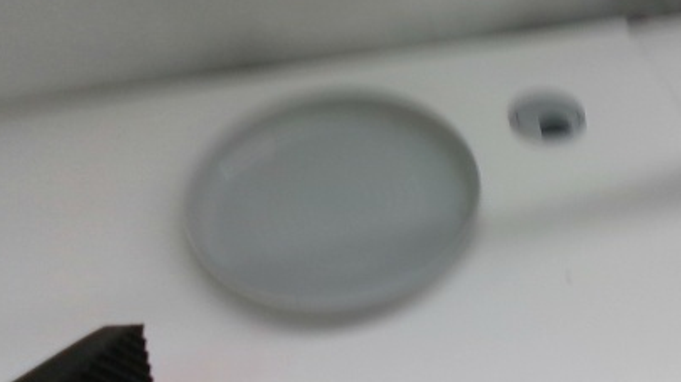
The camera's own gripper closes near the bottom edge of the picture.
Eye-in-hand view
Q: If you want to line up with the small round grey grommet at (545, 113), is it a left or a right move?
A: right
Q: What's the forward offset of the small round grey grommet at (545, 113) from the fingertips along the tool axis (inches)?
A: 17.1 inches
